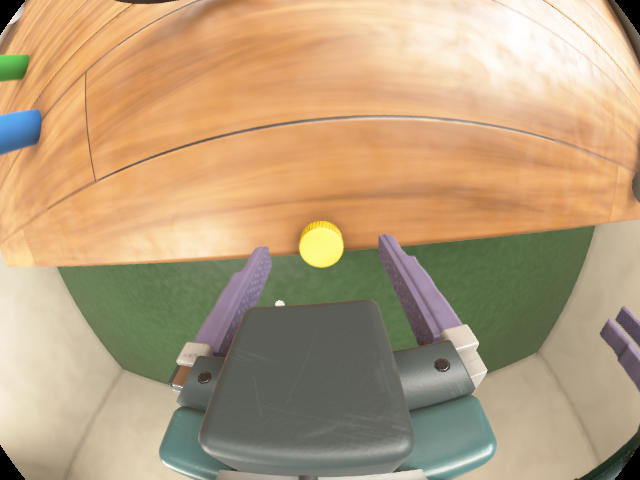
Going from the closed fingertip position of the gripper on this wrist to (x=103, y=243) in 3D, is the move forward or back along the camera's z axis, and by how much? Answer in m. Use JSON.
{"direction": "forward", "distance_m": 0.029}

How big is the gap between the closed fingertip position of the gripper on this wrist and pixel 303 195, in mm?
45

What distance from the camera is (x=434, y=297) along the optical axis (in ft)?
0.296

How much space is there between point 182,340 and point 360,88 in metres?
1.848

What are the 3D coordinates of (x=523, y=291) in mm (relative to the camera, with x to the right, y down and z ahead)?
(1451, 367, 1147)

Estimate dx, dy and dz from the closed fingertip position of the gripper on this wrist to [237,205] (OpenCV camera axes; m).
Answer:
(-0.070, -0.036, 0.009)

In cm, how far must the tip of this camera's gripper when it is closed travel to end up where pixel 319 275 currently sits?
93.9

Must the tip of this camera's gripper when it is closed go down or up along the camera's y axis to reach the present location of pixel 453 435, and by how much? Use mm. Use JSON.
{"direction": "down", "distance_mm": 34}

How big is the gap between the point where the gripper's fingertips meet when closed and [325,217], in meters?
0.029

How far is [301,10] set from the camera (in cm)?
11.0

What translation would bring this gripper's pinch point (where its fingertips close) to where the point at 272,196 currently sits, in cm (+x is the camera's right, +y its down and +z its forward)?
(-4.0, -4.2, 0.6)

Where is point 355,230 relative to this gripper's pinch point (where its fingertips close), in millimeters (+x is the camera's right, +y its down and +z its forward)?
(26, -16, 16)

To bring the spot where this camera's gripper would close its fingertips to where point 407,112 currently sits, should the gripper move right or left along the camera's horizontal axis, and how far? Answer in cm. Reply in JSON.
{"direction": "right", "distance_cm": 6.2}

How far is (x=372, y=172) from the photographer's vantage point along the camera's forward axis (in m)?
0.164

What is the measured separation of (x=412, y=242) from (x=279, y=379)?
0.181 meters

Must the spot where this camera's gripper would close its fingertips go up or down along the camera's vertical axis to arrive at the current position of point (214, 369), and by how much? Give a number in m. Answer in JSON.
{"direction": "down", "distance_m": 0.031}

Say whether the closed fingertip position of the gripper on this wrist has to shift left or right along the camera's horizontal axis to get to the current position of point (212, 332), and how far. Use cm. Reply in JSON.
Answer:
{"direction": "left", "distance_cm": 4.8}

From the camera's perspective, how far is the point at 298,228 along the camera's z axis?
0.185 m

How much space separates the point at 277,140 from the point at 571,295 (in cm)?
272.4

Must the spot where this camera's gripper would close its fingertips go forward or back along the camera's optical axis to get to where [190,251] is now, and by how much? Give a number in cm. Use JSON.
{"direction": "forward", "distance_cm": 2.9}
